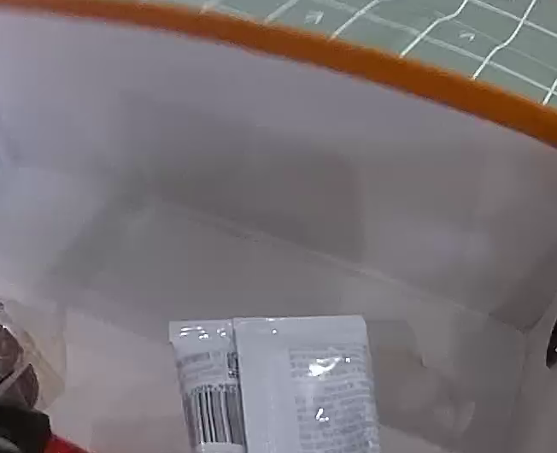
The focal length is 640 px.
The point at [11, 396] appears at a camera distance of 18 cm.
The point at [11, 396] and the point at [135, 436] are 7 cm apart.
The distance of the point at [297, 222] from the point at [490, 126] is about 10 cm.
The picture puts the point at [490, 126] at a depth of 20 cm.
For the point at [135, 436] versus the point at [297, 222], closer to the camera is the point at [135, 436].
